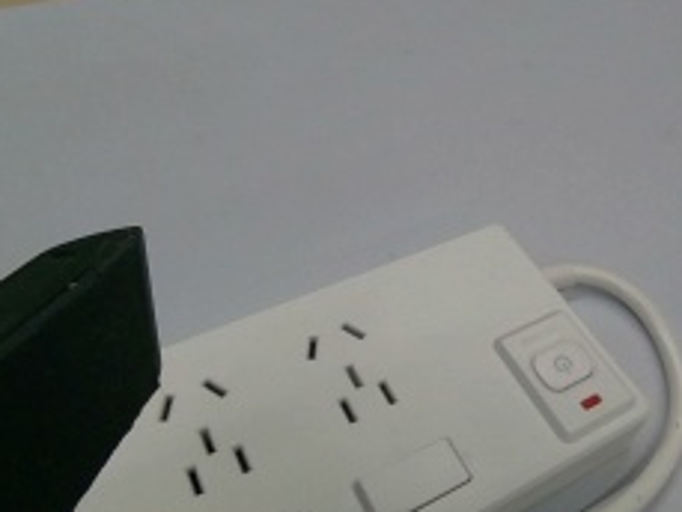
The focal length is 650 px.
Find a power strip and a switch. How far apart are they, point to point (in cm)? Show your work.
Power strip: pixel (397, 409), depth ≈ 18.5 cm
Switch: pixel (406, 486), depth ≈ 17.0 cm
Offset in the image plane ≈ 1.7 cm
Depth offset = 18.5 - 17.0 = 1.5 cm
Total distance = √(offset in the image plane² + depth offset²) = √(1.7² + 1.5²) = 2.3 cm
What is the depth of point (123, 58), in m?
0.316
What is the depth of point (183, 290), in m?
0.234
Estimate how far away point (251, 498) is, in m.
0.165
